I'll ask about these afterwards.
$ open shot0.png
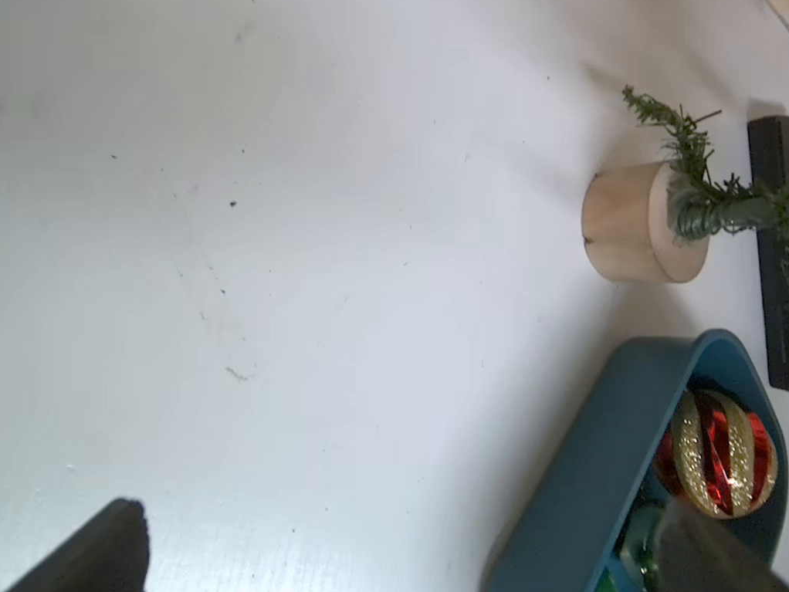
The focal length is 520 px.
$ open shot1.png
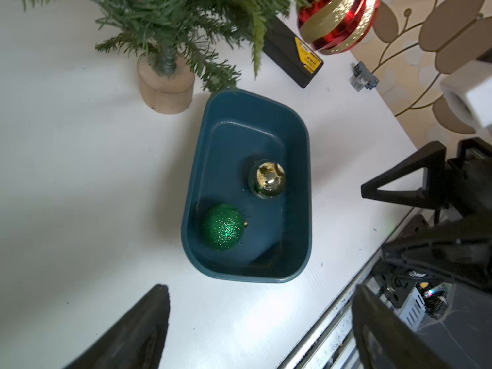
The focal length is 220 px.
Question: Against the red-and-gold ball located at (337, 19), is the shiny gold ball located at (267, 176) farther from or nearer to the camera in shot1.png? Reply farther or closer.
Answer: Farther

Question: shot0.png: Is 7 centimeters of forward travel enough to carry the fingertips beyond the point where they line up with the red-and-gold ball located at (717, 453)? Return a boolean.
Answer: False

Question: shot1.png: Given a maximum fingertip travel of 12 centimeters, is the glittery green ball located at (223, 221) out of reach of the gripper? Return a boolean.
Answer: True

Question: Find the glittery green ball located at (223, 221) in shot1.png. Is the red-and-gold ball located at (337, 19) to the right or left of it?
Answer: Right

